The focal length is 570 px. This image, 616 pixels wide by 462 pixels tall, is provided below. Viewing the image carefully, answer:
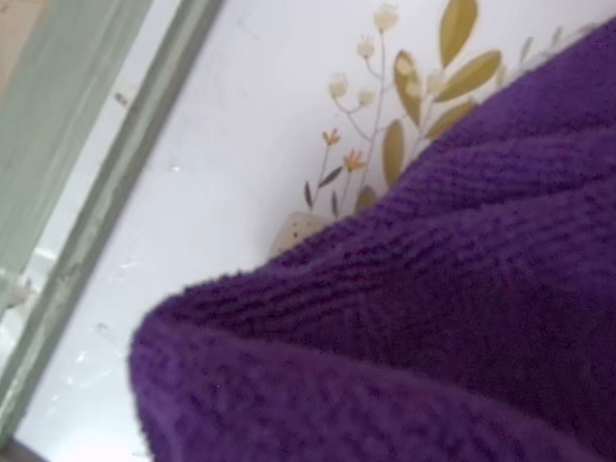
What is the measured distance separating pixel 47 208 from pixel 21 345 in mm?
25

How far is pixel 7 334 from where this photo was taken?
0.112 m

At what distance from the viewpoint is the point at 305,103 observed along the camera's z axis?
11.5 centimetres

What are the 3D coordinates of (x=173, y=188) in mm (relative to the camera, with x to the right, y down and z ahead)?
(-27, -8, 118)

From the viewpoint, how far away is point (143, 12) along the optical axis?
0.113m

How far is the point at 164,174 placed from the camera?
0.118 m

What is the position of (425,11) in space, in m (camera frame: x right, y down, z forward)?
(0.023, -0.041, 0.112)

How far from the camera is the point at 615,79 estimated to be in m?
0.090

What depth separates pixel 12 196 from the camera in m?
0.114

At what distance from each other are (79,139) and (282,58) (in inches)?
1.70

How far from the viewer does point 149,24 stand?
113 millimetres

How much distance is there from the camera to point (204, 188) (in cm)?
11.7

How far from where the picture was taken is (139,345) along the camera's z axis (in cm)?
8.0

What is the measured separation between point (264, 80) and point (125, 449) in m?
0.074

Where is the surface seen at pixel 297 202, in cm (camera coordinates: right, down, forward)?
(-0.2, -0.5, 11.4)

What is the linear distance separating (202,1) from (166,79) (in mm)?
16
